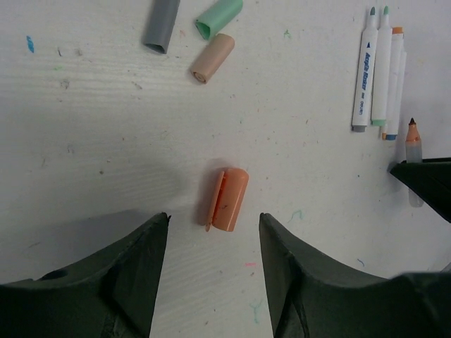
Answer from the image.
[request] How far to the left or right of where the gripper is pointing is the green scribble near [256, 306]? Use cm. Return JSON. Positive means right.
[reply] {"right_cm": 3.1}
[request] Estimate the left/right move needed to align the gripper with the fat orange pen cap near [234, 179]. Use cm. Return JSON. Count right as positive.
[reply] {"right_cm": 1.1}
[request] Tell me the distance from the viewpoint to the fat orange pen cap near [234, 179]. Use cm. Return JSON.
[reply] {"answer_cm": 17.3}
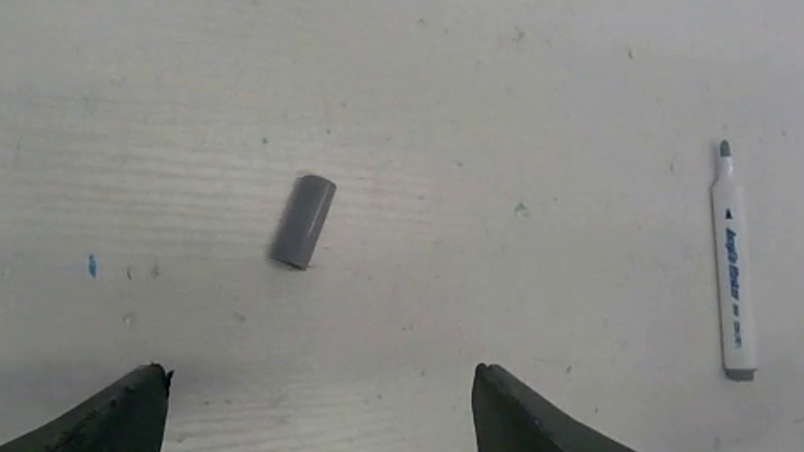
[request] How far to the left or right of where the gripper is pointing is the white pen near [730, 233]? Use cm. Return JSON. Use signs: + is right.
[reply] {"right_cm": 17.9}
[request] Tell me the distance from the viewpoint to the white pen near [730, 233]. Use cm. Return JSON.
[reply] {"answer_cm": 31.0}
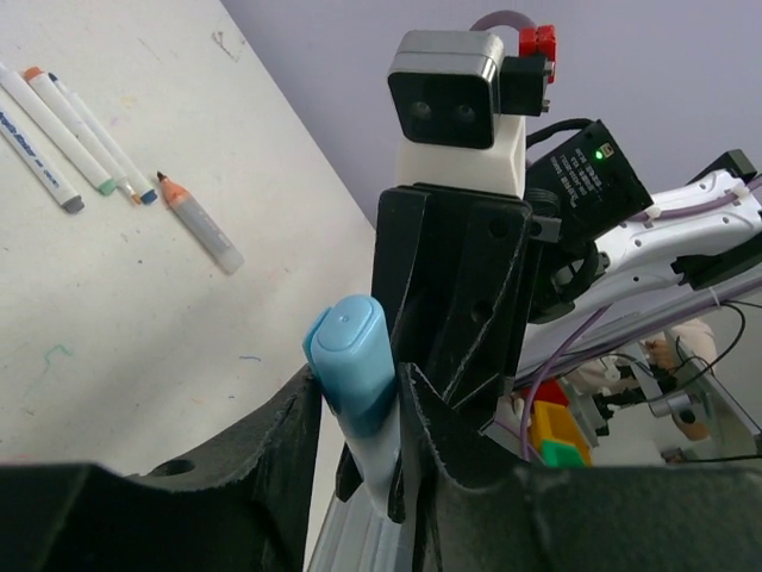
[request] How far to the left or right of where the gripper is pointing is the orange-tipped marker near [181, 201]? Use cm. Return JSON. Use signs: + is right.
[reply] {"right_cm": -16.5}
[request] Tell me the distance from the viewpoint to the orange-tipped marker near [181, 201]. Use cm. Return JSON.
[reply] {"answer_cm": 38.9}
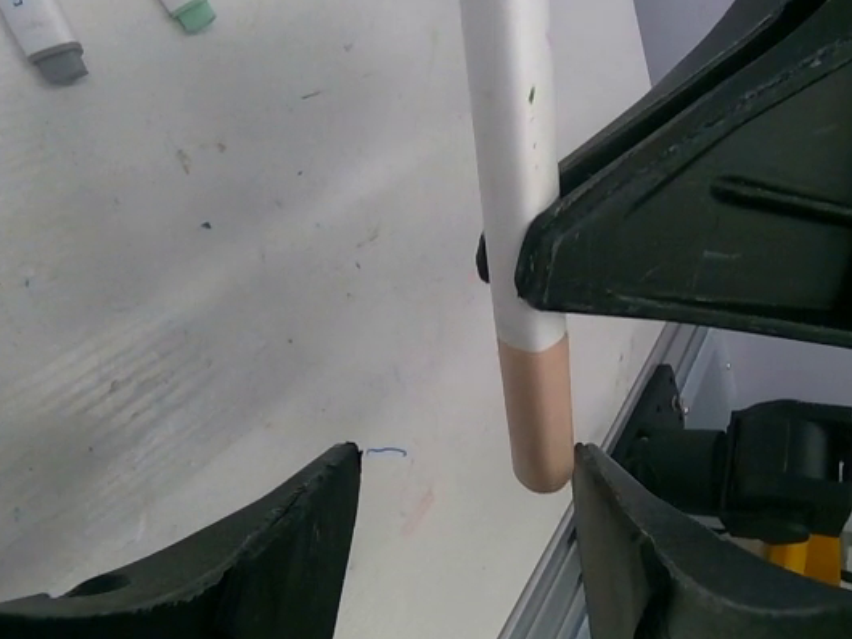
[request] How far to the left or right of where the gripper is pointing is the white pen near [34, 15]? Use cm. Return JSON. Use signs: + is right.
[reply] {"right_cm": -10.8}
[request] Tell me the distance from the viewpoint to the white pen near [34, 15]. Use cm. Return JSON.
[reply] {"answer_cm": 15.4}
